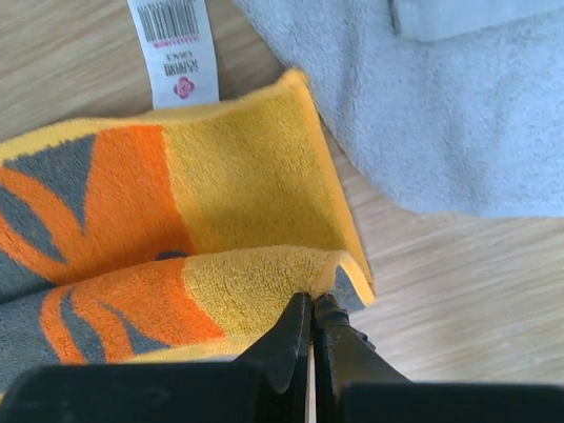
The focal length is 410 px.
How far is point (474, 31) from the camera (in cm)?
15.9
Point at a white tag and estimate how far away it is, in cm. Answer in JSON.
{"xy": [174, 26], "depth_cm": 16.7}
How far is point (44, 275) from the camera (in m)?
0.215
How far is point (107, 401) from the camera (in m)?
0.033
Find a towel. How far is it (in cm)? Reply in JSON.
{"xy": [155, 236], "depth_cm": 20.5}
